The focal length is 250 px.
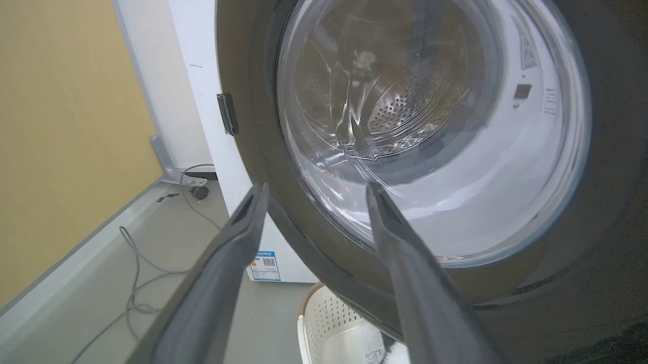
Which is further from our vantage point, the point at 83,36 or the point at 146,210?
the point at 146,210

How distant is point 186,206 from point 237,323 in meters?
0.579

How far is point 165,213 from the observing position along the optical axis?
95.2 centimetres

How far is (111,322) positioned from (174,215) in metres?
0.410

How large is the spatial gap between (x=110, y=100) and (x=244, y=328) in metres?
0.826

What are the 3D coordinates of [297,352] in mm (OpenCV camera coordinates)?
(-47, 369, 508)

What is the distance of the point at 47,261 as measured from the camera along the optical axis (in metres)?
0.641

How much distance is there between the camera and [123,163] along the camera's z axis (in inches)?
33.75

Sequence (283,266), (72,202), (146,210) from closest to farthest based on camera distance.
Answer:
1. (283,266)
2. (72,202)
3. (146,210)

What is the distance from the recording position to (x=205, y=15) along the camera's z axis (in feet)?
1.084

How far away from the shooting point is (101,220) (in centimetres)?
79.2

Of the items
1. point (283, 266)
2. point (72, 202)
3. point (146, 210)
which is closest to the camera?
point (283, 266)

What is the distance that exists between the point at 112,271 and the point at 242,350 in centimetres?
51.2

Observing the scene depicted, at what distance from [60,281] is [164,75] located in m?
0.728

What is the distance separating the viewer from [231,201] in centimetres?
49.4

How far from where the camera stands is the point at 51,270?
652 millimetres

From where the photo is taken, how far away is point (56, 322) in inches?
23.16

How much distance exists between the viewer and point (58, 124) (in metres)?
0.655

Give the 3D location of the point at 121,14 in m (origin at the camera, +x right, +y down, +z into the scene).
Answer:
(-0.660, -0.538, 0.789)

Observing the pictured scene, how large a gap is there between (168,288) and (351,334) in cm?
49.7

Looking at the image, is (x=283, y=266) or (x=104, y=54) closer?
(x=283, y=266)

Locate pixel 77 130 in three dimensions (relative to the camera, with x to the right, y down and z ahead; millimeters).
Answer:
(-716, -134, 703)
